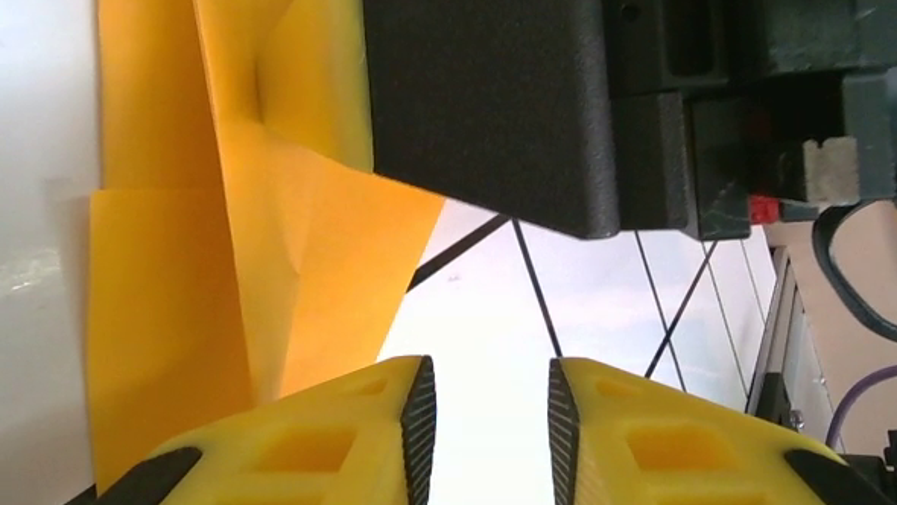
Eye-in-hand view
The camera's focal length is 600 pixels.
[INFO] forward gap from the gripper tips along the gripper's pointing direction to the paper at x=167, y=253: 21mm
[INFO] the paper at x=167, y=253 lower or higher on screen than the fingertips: Higher
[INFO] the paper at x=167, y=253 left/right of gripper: Left
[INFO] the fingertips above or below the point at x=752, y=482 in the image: Above
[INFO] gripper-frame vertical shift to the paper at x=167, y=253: Up by 10mm
